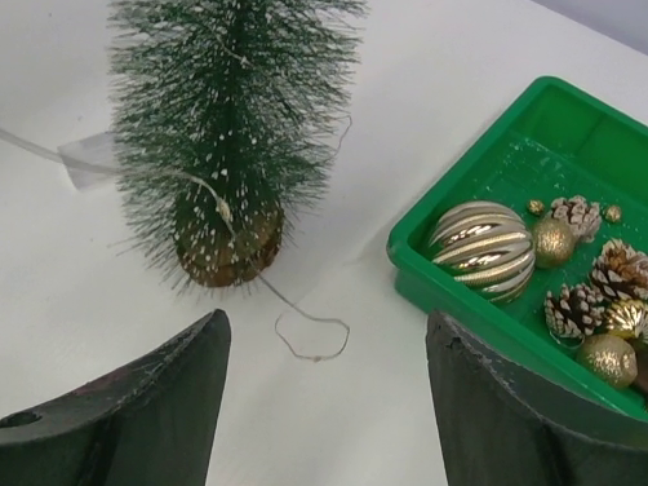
Input: Answer this for the image: pixel (564, 442) closer to the camera than pixel (547, 362)?
Output: Yes.
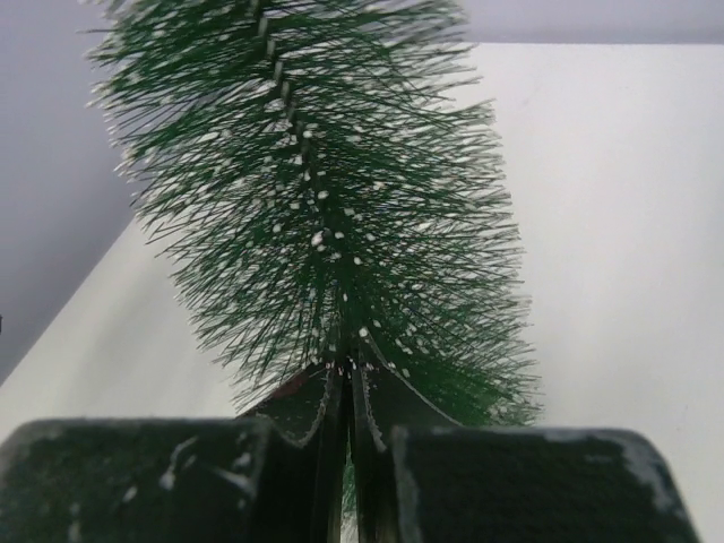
Input: Answer this for the image: pixel (41, 49) closer to the camera than pixel (683, 333)?
Output: No.
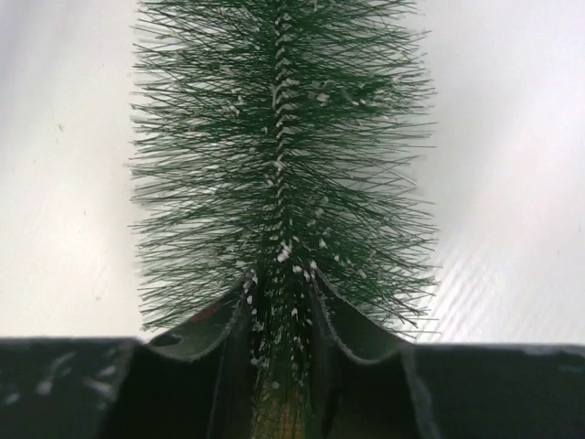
Input: Answer this for the image: pixel (523, 117) closer to the camera than pixel (321, 104)?
Output: No.
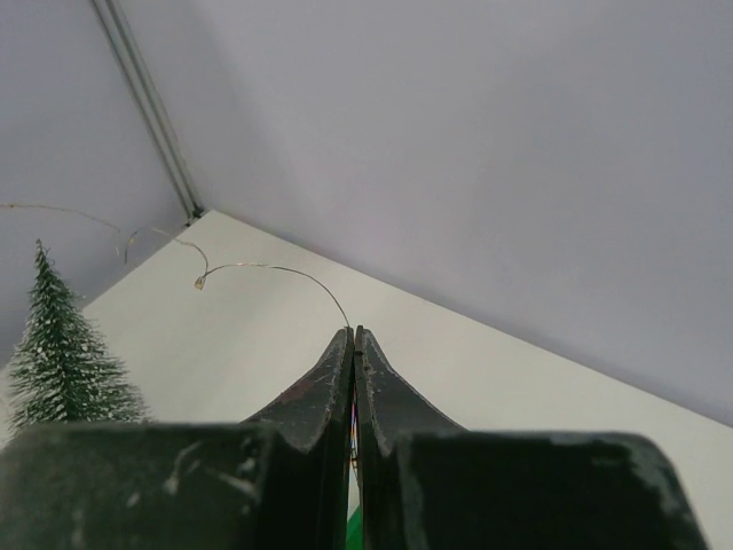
Input: Answer this for the image: pixel (648, 203) closer to the camera than pixel (322, 350)?
Output: Yes.
